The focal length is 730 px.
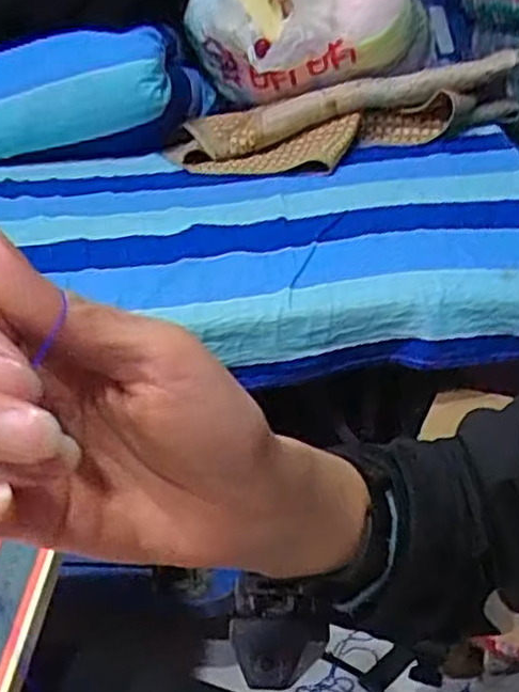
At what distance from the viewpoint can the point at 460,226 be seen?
0.823 meters

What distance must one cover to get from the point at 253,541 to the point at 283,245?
23.96 inches

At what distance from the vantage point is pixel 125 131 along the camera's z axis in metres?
1.130

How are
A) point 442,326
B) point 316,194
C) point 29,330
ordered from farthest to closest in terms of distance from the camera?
point 316,194 > point 442,326 > point 29,330

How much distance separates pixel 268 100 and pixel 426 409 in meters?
0.630

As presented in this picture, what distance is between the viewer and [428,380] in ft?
2.496

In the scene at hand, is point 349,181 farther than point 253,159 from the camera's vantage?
No

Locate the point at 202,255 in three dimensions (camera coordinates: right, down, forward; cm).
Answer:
(-6.1, -9.3, 82.7)

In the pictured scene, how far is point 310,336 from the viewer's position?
0.737 metres

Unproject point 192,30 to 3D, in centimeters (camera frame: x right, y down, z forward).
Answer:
(-9.7, -46.3, 119.8)

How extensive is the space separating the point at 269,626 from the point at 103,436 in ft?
0.392

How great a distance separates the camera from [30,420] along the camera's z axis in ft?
0.545

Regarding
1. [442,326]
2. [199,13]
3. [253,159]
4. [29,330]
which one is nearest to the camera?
[29,330]

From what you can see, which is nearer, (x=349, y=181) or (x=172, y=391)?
(x=172, y=391)

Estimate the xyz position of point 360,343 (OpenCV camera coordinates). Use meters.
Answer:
(0.103, 0.001, 0.741)

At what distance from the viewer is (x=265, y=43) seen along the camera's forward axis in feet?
3.729

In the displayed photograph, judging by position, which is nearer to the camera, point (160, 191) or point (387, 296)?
point (387, 296)

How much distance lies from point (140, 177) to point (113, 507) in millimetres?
912

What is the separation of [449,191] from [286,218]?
203 millimetres

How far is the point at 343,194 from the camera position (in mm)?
927

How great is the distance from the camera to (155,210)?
95.9 cm

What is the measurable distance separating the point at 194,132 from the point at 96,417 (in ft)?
3.224

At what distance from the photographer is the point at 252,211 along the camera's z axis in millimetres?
905
